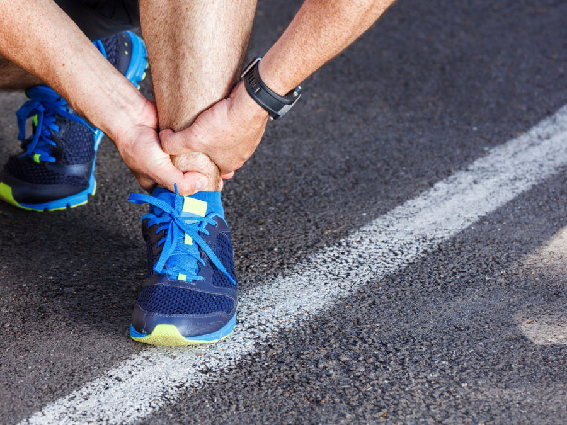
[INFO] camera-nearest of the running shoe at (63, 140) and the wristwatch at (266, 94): wristwatch
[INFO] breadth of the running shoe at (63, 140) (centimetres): 11.3
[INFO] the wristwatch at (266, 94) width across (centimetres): 4.3
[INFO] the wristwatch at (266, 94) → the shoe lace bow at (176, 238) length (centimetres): 17.5
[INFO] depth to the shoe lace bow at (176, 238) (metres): 1.014
